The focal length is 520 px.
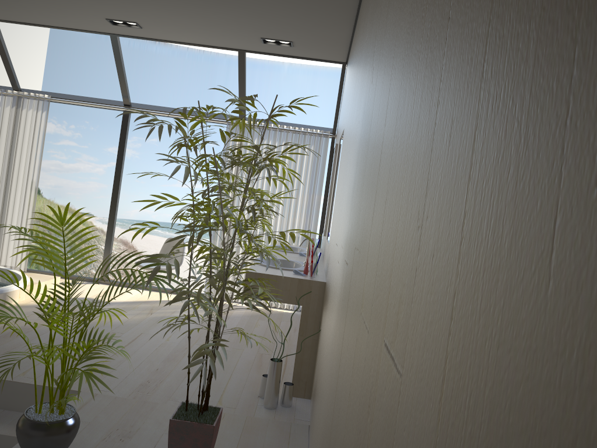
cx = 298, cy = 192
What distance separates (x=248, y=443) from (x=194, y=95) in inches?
573

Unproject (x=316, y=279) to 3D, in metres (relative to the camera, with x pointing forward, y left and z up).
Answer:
(3.46, -0.12, -0.58)

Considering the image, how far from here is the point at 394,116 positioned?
106 centimetres

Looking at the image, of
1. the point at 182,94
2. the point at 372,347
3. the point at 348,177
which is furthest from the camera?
the point at 182,94

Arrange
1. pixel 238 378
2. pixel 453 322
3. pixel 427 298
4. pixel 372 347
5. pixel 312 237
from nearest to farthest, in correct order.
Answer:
1. pixel 453 322
2. pixel 427 298
3. pixel 372 347
4. pixel 238 378
5. pixel 312 237

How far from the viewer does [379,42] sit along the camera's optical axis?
1688 mm

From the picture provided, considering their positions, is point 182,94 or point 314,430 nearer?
point 314,430

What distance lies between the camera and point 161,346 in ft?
13.3

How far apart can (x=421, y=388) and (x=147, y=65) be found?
16.5 m

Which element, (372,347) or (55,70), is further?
(55,70)

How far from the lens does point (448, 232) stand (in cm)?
52

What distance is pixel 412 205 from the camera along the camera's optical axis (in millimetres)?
736

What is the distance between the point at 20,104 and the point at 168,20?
8.24 feet

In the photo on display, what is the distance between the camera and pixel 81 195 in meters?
15.2

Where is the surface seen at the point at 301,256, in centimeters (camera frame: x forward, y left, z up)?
(467, -2, -58)

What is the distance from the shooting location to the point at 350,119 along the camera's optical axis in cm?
296

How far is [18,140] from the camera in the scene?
236 inches

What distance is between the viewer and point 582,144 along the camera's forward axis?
0.91 feet

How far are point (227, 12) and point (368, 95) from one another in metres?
2.86

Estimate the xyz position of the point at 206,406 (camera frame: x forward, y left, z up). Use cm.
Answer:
(236, 42, -98)

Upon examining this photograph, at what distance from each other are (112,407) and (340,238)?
1.66 metres

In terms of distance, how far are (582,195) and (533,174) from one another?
0.07m

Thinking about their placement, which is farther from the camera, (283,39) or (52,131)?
(52,131)
